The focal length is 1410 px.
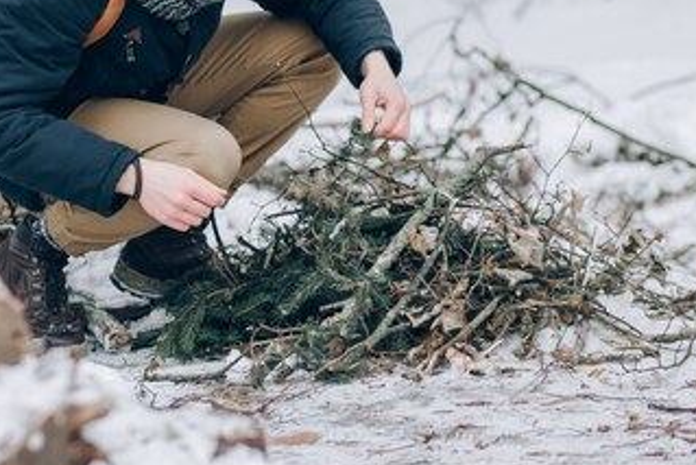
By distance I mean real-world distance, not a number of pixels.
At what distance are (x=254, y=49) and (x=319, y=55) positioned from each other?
0.17 metres

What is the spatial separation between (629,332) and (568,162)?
189 centimetres

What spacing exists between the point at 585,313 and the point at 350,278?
507 millimetres

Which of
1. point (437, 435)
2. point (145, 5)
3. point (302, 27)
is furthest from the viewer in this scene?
point (302, 27)

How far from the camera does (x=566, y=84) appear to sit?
5.28 metres

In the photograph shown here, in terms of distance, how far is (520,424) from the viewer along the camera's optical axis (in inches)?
99.1

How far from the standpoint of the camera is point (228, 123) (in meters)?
3.55

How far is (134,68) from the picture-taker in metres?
3.09

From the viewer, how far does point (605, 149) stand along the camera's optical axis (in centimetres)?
485

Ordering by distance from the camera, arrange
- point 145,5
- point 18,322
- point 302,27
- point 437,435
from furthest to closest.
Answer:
point 302,27
point 145,5
point 437,435
point 18,322

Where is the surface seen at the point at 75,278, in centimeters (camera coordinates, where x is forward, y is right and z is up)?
(380, -73, -12)

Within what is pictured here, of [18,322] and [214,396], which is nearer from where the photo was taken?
[18,322]

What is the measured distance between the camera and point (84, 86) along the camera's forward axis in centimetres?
309

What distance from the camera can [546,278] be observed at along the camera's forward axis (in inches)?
119

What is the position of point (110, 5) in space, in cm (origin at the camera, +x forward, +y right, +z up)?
(287, -48, 46)

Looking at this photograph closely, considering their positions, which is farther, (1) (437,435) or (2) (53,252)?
(2) (53,252)

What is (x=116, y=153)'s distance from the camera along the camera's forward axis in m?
2.66

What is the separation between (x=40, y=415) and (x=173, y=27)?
165 centimetres

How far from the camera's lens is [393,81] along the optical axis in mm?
3205

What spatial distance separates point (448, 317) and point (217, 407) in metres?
0.53

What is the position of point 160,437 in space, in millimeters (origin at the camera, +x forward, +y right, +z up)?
(1710, -225, -246)

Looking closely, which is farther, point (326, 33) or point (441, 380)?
point (326, 33)

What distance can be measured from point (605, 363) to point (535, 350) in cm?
15
